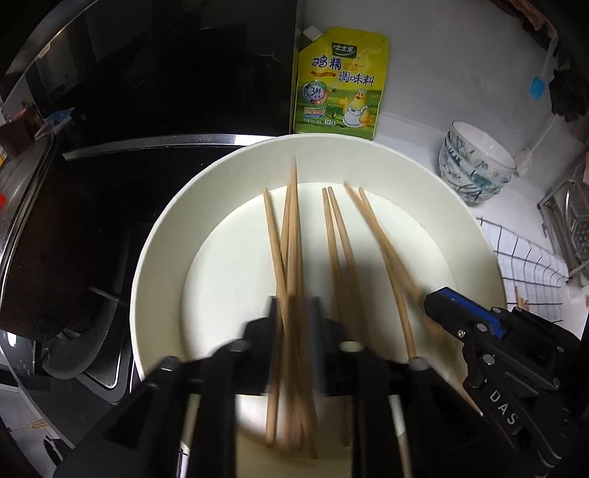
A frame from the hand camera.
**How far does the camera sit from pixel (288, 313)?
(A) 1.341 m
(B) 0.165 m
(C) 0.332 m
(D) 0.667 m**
B

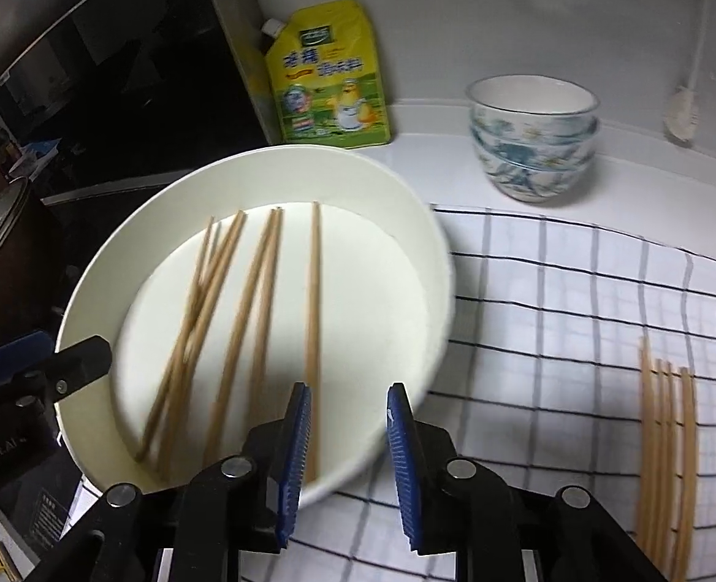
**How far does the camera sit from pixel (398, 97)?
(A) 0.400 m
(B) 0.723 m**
A

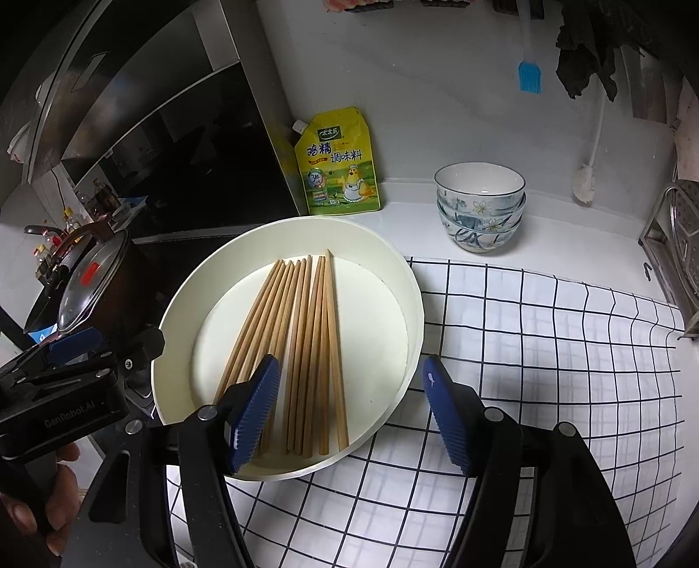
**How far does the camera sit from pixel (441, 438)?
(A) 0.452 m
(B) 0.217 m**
B

